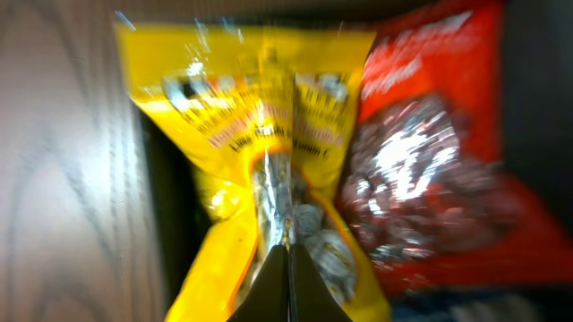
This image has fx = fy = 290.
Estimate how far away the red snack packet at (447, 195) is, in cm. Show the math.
Actual size ≈ 12.7 cm
Endpoints: (399, 33), (475, 285)
Apparent size = √((475 - 399)² + (285 - 33)²) = 263 px
Distance = focal length · actual size / apparent size = 290 · 12.7 / 263 = 14.0 cm
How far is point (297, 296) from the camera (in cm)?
6.4
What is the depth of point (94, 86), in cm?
20.4
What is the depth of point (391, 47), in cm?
14.6
